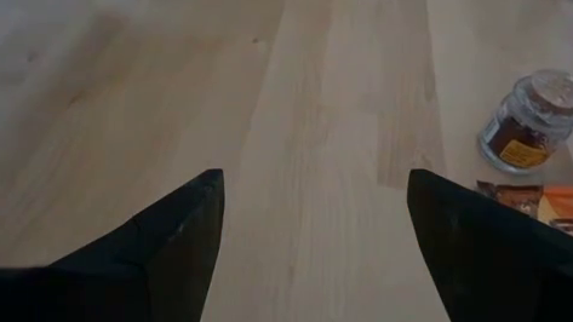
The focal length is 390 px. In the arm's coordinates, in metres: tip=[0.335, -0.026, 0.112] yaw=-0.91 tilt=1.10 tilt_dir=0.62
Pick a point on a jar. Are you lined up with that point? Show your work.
Jar: pixel (542, 110)
Where the gripper would land if lowered vertically: (290, 310)
Error right in the image ≈ 0.134 m
Error up in the image ≈ 0.086 m
Image right, in the arm's axes = (cos(yaw), sin(yaw)) = (cos(-0.91), sin(-0.91)) = (0.614, -0.790)
Image up, in the arm's axes = (-sin(yaw), cos(yaw)) = (0.790, 0.614)
Move = error right · image right + error up · image up = 0.134 · (0.614, -0.790) + 0.086 · (0.790, 0.614) = (0.150, -0.053) m
New position = tip + move = (0.335, -0.026) + (0.150, -0.053) = (0.485, -0.079) m
Length of the move = √(0.150² + (-0.053)²) = 0.159 m
Lined up (within 0.02 m)? 0.159 ≥ 0.02, so no
